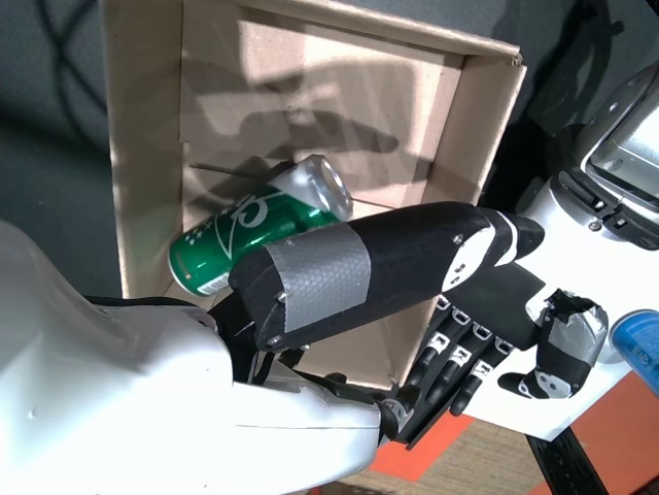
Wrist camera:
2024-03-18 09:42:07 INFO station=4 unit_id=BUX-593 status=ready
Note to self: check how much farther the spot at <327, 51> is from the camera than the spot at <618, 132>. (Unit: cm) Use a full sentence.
The camera's distance to the spot at <327, 51> is greater than its distance to the spot at <618, 132> by 9.4 cm.

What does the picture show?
Black and white robotic hands are around an open cardboard box with a green and silver can lying inside, and a blue can is partly visible at the right edge.

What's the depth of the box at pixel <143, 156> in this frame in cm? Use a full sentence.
The camera depth at the box at pixel <143, 156> is 22.9 cm.

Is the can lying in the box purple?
No, it's green and silver.

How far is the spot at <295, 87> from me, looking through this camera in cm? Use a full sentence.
The spot at <295, 87> lies at roughly 26.9 cm from the camera.

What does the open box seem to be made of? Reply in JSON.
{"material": "cardboard"}

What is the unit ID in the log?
BUX-593

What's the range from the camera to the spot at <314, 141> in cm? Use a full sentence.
The spot at <314, 141> lies at roughly 28.6 cm from the camera.

